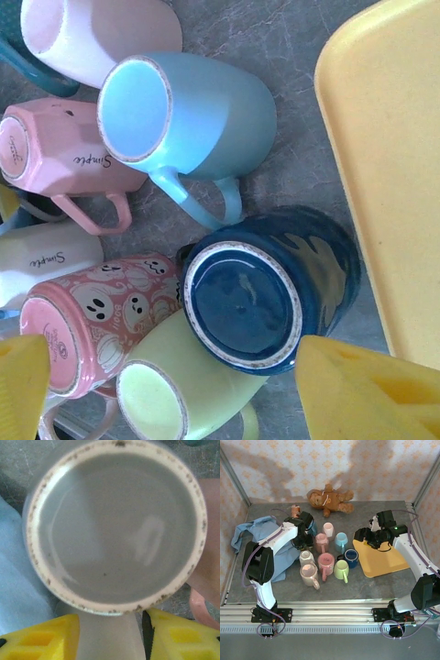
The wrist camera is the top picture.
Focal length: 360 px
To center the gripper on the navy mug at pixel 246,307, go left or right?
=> Right, that's it.
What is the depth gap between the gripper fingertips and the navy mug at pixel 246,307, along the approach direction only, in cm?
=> Around 8.2 cm forward.
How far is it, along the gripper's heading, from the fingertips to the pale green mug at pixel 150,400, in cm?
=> Close to 7.8 cm.
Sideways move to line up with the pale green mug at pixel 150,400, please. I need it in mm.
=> About 14 mm left, I think.
